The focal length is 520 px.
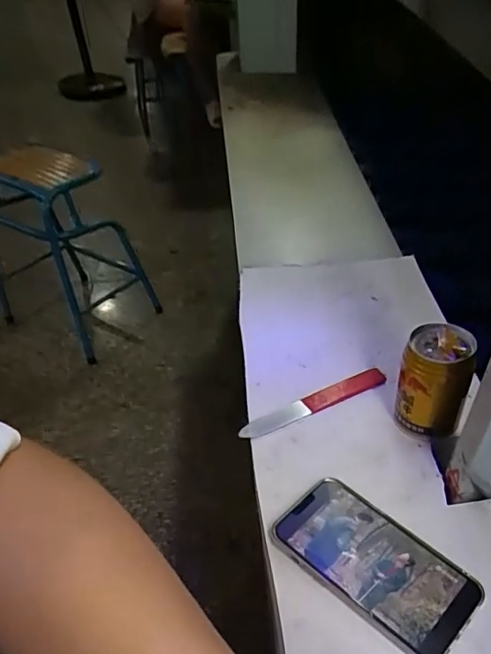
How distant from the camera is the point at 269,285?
0.684 metres

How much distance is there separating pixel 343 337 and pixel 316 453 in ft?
0.652

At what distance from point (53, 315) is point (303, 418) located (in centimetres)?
151.4

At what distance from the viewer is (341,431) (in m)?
0.487

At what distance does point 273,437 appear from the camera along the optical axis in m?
0.486

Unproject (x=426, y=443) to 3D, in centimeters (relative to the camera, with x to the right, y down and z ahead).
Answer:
(17.2, 11.1, 46.3)

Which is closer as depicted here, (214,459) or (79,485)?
(79,485)

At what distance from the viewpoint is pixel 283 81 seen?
1.363 metres

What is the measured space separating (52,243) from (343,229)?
0.834 metres

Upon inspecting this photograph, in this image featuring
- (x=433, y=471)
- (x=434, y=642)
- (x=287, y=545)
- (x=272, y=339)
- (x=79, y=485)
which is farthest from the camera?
(x=272, y=339)

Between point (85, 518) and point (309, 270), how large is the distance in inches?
20.46

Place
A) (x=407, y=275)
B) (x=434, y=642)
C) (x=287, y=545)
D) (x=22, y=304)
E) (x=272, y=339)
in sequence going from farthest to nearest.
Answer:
(x=22, y=304) → (x=407, y=275) → (x=272, y=339) → (x=287, y=545) → (x=434, y=642)

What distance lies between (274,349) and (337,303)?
0.129m

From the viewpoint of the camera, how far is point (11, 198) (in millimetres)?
1597

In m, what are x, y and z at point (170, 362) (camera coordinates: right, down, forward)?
(-0.219, 0.130, 1.656)

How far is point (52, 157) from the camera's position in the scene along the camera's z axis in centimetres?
159.8

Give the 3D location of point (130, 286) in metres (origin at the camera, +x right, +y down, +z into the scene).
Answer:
(-0.354, -0.099, 1.800)

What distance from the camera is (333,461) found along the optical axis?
45.6 centimetres

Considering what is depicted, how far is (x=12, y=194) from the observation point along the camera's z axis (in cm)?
158.5

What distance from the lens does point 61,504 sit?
26.6 centimetres

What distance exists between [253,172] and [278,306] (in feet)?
2.607

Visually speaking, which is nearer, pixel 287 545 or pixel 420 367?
pixel 287 545

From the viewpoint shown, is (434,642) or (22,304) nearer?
(434,642)
